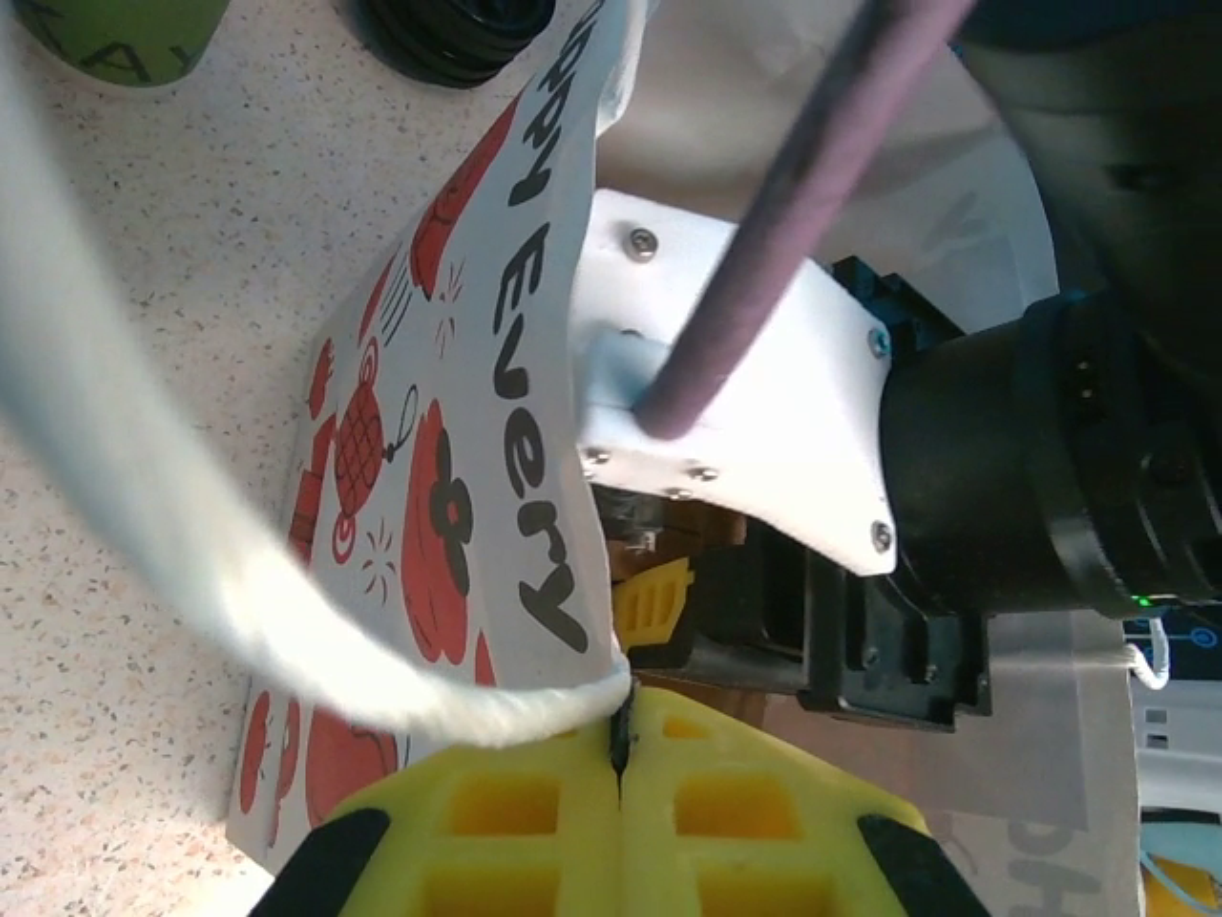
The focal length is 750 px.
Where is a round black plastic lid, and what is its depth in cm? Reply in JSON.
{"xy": [447, 29], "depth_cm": 35.0}
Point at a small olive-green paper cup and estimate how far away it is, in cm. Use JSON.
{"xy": [117, 29], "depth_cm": 26.1}
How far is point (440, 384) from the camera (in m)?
0.134
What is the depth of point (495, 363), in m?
0.113
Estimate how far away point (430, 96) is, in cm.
39.6
